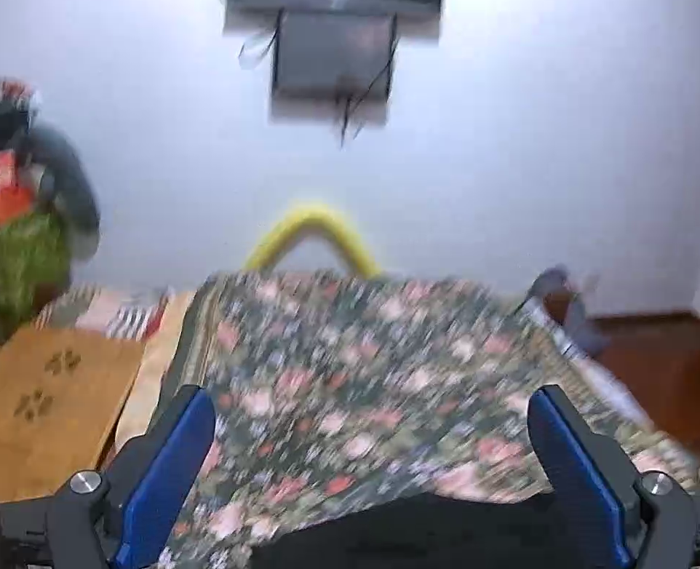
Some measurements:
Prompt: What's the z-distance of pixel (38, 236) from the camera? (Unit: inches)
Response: 51.5 in

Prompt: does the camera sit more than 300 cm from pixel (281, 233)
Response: no

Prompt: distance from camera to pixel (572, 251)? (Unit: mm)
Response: 1804 mm

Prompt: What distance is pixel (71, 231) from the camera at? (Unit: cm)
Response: 153.3 cm

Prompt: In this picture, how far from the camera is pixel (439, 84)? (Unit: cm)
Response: 147.8 cm

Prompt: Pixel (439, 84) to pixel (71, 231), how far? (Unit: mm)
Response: 1526 mm

